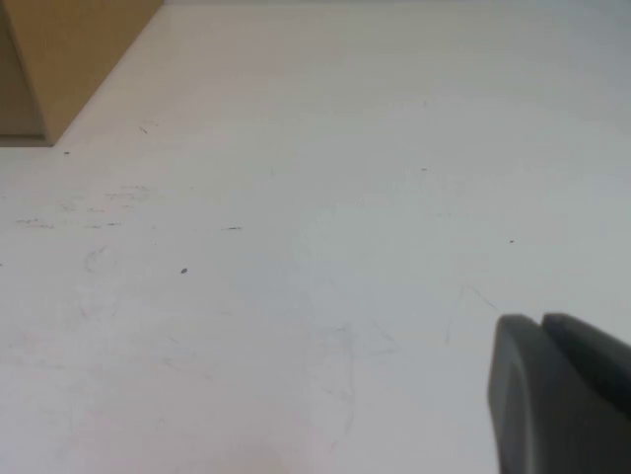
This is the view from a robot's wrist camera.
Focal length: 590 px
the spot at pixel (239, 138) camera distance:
47.8 cm.
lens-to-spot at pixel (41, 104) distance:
44.8 cm.
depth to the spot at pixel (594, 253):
35.6 cm.
